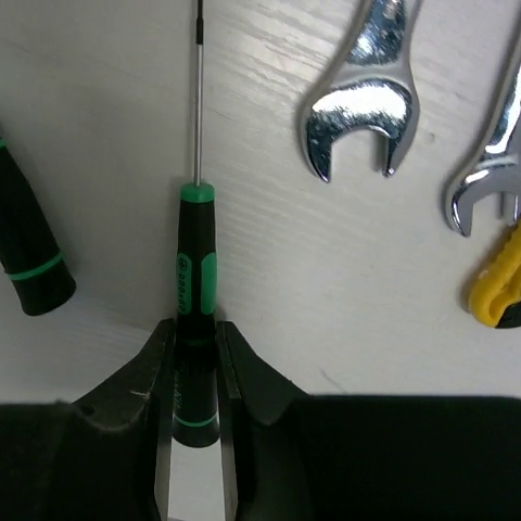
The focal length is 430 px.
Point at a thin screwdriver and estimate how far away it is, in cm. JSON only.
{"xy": [197, 428], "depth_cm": 14.6}
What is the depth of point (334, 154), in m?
0.124
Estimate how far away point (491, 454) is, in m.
0.032
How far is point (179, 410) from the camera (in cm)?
14.2
